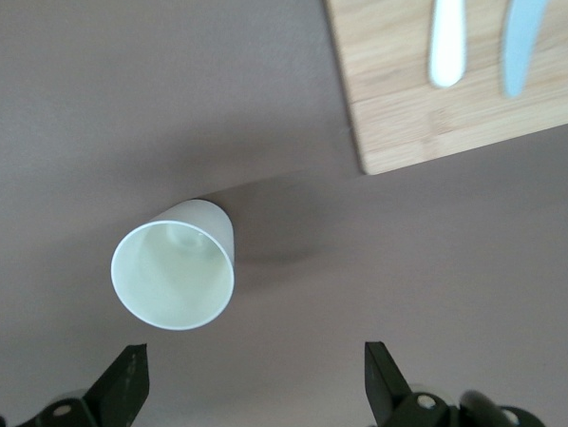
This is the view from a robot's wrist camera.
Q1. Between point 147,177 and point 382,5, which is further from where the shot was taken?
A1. point 147,177

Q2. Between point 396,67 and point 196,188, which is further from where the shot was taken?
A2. point 196,188

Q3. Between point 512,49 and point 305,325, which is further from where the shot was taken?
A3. point 305,325

